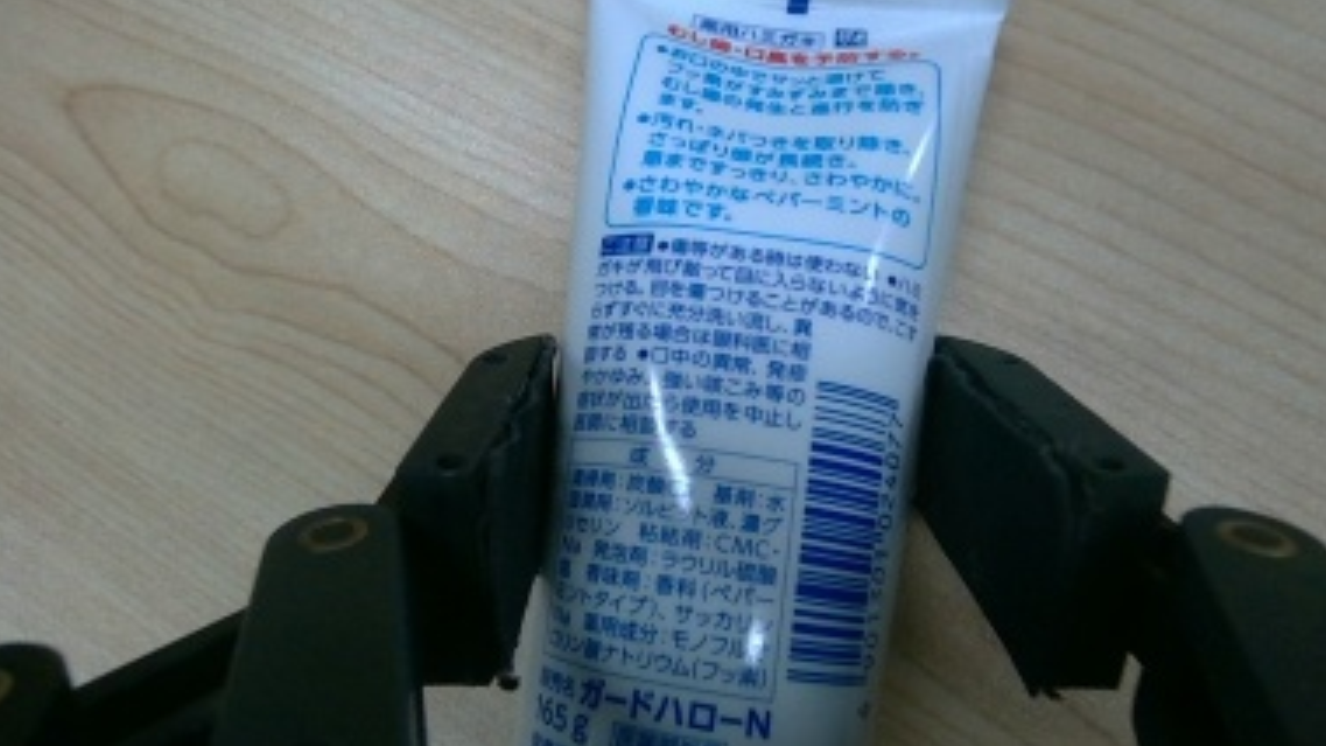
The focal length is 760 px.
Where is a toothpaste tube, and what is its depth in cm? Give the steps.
Location: (757, 327)
Opposite edges: (561, 347), (923, 383)
Apparent span = sqrt((923 - 561)^2 + (383 - 347)^2) = 364 px
Actual span ≈ 4.0 cm
Distance = focal length * actual span / apparent span = 760 * 4.0 / 364 = 8.4 cm
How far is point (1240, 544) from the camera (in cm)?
6.2
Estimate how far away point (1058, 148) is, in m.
0.114
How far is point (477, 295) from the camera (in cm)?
11.7
